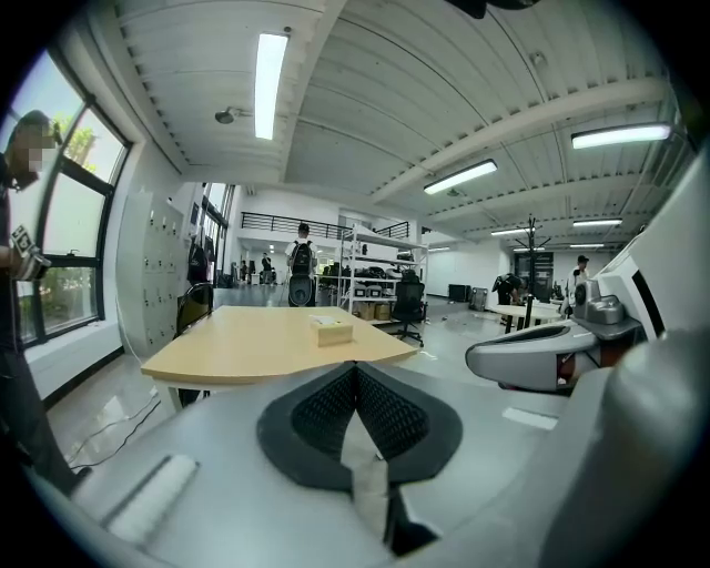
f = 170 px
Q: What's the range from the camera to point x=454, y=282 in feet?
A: About 19.4 feet.
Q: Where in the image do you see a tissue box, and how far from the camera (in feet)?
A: x=330, y=330, 2.2 feet
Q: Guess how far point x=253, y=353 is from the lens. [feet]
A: Looks like 1.7 feet.
